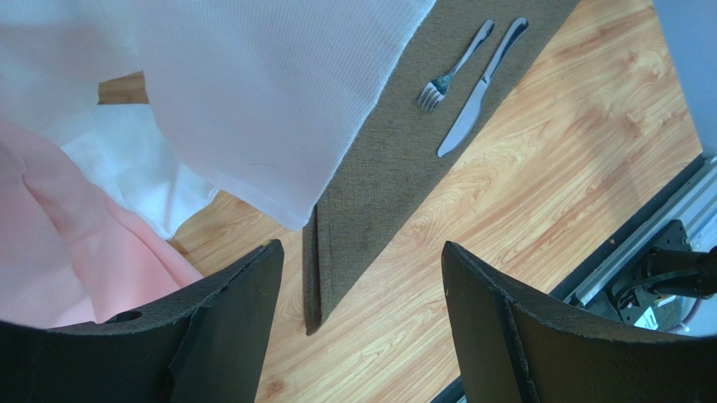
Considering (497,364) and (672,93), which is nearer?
(497,364)

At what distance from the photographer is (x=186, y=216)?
0.912ft

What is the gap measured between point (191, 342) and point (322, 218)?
0.263m

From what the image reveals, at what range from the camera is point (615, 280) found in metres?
0.496

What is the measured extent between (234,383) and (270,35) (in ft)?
0.289

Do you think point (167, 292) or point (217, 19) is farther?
point (167, 292)

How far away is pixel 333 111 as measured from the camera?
95 mm

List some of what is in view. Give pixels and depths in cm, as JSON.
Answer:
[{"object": "fork", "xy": [454, 68], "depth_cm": 40.3}, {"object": "white T-shirt", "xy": [252, 93], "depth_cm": 10.8}, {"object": "napkin", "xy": [395, 160], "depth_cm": 37.1}]

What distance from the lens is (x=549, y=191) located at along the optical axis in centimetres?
46.2

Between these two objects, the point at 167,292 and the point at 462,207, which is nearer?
the point at 167,292

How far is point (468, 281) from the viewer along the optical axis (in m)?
0.111

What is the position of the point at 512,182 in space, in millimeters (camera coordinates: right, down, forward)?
(179, -28, 437)

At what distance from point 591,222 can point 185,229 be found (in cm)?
49.6

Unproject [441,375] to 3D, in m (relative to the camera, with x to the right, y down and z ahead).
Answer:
(0.083, 0.181, 0.384)

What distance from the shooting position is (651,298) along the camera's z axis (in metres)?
0.516

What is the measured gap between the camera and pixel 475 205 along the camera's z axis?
16.26 inches

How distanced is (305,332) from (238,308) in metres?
0.249

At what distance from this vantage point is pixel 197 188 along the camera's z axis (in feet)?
0.900
